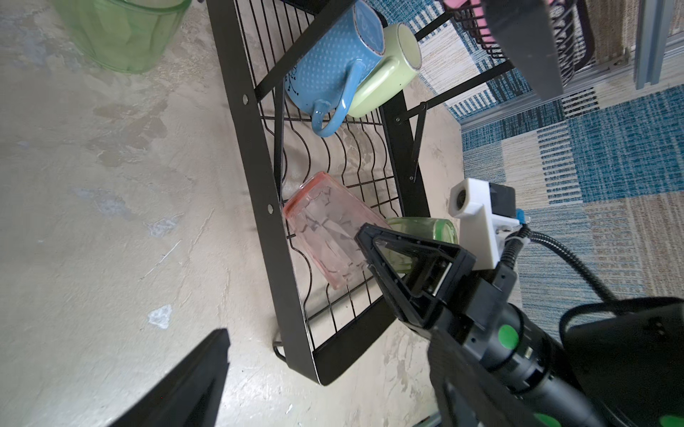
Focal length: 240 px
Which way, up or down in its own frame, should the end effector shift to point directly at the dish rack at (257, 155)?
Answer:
up
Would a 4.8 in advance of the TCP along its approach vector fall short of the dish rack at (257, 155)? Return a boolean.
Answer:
true
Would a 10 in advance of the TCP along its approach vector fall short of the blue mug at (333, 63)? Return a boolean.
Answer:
false
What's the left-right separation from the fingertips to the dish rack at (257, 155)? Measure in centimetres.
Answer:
left 6.9
